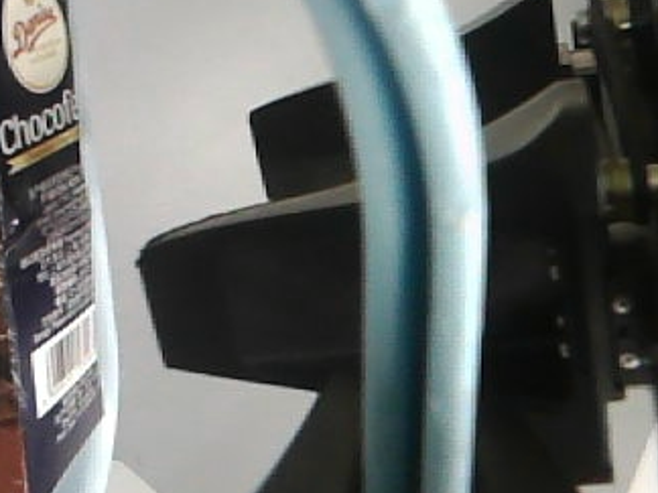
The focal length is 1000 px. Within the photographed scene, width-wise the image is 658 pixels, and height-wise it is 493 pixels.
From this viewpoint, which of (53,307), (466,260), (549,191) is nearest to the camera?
(466,260)

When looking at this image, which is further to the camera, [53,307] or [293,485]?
[53,307]

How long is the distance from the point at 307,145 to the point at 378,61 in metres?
0.15

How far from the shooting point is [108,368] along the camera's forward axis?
26.7 cm

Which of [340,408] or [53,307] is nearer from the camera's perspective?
[340,408]

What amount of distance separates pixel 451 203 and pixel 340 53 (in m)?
0.02

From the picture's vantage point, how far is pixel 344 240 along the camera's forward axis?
0.520 feet

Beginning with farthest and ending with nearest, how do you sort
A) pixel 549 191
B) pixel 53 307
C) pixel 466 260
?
1. pixel 53 307
2. pixel 549 191
3. pixel 466 260

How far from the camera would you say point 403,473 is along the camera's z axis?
0.09m

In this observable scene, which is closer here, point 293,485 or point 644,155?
point 293,485

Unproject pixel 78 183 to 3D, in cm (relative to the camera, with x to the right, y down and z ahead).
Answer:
(-5.6, -1.4, 23.1)

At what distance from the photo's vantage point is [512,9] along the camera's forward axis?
0.21 m

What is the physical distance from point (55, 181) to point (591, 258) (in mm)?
125

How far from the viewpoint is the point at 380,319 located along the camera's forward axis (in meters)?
0.09

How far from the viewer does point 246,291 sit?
16.8cm

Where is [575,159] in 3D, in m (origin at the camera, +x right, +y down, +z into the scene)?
(0.034, -0.012, 0.138)

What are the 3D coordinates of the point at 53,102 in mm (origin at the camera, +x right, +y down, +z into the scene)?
(-58, -31, 217)

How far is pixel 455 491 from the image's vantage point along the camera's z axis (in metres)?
0.09

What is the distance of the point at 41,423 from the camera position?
0.23 meters

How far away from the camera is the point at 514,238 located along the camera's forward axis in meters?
0.15

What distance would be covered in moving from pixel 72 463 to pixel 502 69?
147 mm

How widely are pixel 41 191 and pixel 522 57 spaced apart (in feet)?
0.35
